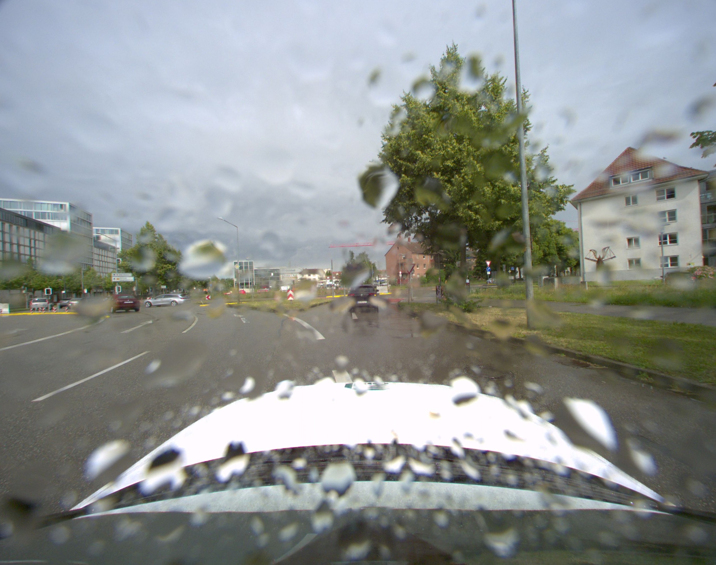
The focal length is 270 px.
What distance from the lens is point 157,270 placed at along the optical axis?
156 feet

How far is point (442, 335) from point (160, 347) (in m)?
7.68

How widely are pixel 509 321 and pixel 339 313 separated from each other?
8227mm

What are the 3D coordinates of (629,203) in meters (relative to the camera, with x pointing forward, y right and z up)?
(34.38, 34.24, 9.86)

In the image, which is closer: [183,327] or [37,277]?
[183,327]

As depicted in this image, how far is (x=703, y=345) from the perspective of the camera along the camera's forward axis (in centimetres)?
487

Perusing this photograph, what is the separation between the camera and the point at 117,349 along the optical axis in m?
7.09

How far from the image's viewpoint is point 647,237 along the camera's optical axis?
33291 millimetres

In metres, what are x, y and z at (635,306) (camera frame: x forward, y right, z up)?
(11.07, 11.24, -1.04)

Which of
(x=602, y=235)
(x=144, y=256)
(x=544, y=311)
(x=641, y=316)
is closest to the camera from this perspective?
(x=641, y=316)

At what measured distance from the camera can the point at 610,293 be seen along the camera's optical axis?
47.5ft

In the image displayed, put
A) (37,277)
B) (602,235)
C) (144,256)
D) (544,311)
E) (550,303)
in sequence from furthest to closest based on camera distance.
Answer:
(37,277) → (144,256) → (602,235) → (550,303) → (544,311)

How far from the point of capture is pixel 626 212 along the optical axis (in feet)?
113

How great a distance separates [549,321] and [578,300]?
731 cm

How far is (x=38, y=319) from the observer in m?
22.9

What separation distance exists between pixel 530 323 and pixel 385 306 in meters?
7.64

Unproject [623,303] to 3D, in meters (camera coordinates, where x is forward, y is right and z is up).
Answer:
(11.83, 11.49, -0.99)

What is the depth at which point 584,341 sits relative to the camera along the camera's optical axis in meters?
5.60

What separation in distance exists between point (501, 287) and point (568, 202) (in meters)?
13.8

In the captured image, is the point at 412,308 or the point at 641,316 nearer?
the point at 641,316

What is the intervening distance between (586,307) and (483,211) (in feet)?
22.4

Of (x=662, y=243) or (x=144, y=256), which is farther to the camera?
(x=144, y=256)

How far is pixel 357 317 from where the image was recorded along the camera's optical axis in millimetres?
14301
